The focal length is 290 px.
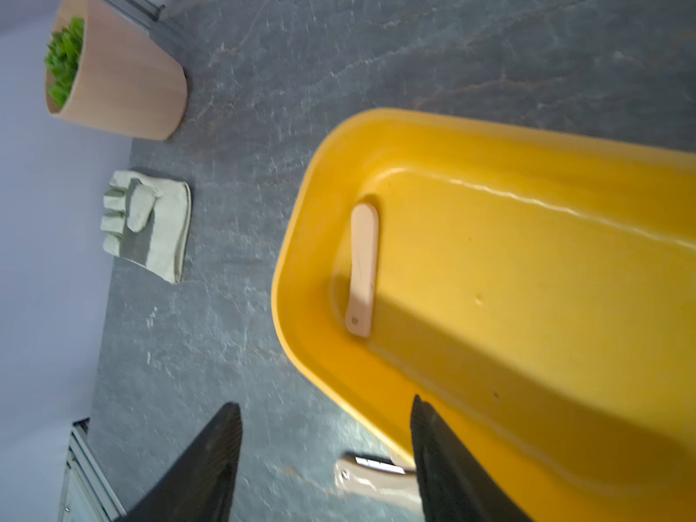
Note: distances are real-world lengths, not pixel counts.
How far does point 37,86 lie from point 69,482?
651mm

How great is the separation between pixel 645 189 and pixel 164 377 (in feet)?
1.597

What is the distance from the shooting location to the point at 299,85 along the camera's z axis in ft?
0.927

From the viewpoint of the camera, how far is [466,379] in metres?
0.205

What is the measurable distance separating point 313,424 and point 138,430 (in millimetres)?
334

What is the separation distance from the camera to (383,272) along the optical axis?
234mm

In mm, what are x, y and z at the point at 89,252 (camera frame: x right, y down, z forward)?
(-446, -13, 463)

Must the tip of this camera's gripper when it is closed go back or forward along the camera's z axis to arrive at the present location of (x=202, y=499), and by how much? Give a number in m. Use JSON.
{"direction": "back", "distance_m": 0.027}

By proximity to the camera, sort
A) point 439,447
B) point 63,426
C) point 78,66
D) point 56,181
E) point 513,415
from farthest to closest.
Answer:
point 63,426 → point 56,181 → point 78,66 → point 513,415 → point 439,447

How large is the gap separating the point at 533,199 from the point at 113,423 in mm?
633

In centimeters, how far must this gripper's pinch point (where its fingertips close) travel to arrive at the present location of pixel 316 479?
21.2

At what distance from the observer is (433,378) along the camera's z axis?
21.4 cm

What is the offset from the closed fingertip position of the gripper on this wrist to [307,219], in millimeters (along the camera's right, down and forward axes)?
(-21, -77, 112)

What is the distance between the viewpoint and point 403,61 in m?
0.234

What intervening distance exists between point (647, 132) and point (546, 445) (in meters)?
0.170

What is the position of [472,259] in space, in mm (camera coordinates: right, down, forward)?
(82, -1, 205)

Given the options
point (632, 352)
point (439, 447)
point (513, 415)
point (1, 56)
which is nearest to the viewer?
point (439, 447)

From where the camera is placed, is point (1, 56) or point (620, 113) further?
point (1, 56)

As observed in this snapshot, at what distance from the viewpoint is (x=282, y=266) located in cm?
20.3

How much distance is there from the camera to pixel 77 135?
412 mm

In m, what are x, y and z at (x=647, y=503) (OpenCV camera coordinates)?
(0.150, 0.114, 0.165)

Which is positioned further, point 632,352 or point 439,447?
point 632,352

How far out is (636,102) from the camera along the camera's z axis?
0.172m

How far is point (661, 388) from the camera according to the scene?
0.164 metres

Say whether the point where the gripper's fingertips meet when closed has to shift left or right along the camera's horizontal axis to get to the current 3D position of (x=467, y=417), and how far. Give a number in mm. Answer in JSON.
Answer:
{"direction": "right", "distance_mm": 85}

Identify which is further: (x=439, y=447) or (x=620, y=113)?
(x=620, y=113)

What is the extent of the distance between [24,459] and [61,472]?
0.083 m
